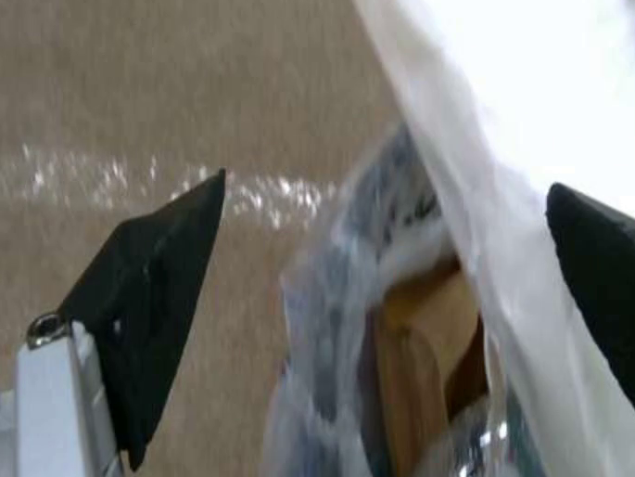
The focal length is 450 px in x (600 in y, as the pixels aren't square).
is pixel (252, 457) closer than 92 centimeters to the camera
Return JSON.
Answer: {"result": true}
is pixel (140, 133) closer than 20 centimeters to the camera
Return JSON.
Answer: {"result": false}
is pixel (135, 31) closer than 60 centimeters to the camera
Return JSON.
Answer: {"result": true}
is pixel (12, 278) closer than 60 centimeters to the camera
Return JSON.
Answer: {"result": true}
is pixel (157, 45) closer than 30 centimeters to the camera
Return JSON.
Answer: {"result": false}
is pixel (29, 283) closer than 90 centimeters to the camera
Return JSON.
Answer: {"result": true}
